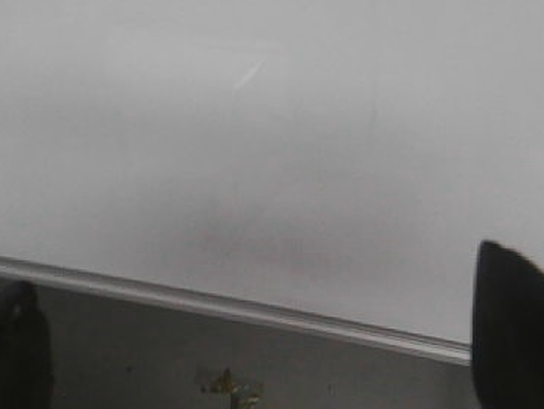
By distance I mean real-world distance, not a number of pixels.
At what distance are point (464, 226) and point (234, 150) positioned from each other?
11.6 centimetres

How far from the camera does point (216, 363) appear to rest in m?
1.099

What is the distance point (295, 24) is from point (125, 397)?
2.940 feet

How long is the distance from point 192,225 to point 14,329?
0.287 metres

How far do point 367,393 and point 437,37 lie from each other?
2.856 feet

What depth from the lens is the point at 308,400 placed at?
108.6cm

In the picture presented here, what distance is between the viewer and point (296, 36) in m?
0.297

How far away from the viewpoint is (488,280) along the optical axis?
110 millimetres

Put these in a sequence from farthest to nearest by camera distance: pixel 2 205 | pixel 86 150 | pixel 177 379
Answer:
1. pixel 177 379
2. pixel 2 205
3. pixel 86 150

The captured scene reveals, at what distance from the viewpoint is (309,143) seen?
336mm

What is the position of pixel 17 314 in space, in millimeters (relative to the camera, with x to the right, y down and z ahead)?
(-34, 15, 101)

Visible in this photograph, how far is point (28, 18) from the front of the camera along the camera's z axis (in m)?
0.311

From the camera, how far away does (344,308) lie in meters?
0.413

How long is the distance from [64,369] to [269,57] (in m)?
0.899

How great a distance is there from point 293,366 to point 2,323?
1.026 meters

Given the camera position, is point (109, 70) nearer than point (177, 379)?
Yes

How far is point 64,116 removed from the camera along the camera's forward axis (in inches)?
13.68

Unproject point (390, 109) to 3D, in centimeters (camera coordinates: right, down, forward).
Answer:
(5.1, -4.1, 31.6)

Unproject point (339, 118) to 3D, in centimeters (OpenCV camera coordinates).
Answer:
(3.0, -3.8, 32.3)

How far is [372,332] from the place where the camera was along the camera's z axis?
42.2 cm

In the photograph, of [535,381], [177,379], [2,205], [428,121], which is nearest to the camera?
[535,381]

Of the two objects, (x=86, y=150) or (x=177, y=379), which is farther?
(x=177, y=379)

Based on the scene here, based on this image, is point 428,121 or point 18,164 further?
point 18,164
